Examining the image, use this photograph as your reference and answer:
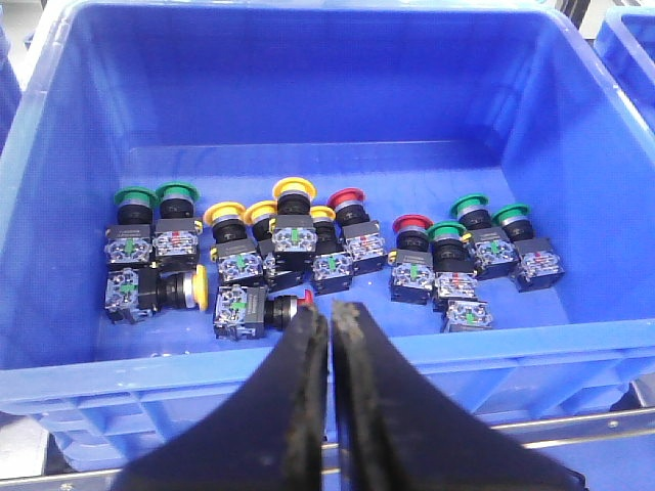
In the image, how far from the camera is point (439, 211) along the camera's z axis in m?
0.511

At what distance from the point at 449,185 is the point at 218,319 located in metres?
0.283

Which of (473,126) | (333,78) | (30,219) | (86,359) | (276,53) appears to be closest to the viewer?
(30,219)

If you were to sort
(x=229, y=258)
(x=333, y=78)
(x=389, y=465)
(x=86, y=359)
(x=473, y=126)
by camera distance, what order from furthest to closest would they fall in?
(x=473, y=126), (x=333, y=78), (x=229, y=258), (x=86, y=359), (x=389, y=465)

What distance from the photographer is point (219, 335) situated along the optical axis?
398mm

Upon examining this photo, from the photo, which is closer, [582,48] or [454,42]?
[582,48]

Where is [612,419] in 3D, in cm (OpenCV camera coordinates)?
(21.5, 14.9, 38.2)

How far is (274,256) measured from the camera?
40.3cm

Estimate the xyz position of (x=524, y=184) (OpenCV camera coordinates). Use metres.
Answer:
(0.198, -0.038, 0.510)

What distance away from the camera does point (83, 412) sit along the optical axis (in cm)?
24.8

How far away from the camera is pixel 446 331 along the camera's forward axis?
0.409m

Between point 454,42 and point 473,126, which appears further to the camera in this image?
point 473,126

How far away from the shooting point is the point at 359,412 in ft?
0.255

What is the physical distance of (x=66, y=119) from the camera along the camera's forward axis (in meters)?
0.357

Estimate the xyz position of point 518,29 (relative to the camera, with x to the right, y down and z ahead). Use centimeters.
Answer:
(17.5, -17.8, 46.6)

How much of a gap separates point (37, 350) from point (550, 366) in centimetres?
30.2

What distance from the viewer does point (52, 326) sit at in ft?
1.024

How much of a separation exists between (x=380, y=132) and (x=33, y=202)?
1.156 feet

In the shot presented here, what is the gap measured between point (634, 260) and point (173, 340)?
35.4 cm

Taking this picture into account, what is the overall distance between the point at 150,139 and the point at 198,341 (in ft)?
0.738

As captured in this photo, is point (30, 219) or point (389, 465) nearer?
point (389, 465)

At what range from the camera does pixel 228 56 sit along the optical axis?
0.451 m

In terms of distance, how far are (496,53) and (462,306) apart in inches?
9.79
